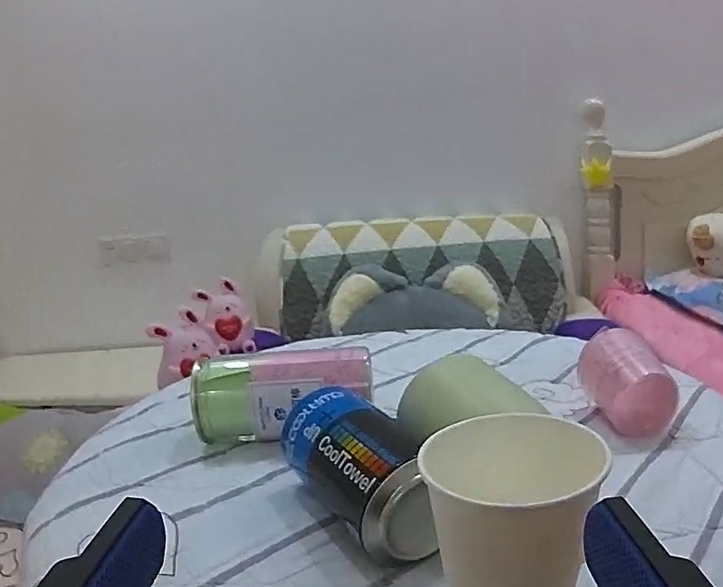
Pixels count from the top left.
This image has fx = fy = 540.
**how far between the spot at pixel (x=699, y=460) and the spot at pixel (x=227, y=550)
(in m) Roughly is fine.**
0.30

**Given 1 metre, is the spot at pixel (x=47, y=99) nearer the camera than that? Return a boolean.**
false

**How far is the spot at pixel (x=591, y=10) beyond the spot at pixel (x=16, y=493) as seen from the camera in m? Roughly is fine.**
0.27

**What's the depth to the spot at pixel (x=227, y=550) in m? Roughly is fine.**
0.26

